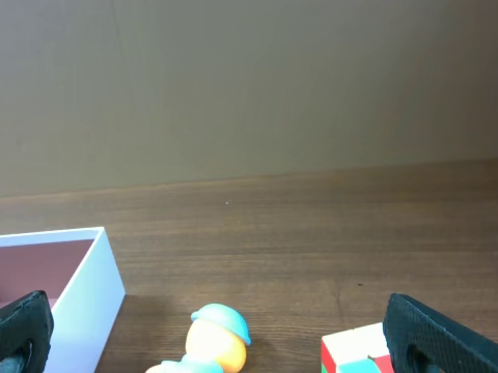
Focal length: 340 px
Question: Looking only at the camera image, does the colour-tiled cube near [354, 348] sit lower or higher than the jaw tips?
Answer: lower

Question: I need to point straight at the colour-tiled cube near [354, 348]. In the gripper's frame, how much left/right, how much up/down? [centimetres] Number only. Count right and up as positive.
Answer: [9.0, -12.4]

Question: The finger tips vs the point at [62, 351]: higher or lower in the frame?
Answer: higher

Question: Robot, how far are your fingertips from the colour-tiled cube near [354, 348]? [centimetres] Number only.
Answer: 17.8

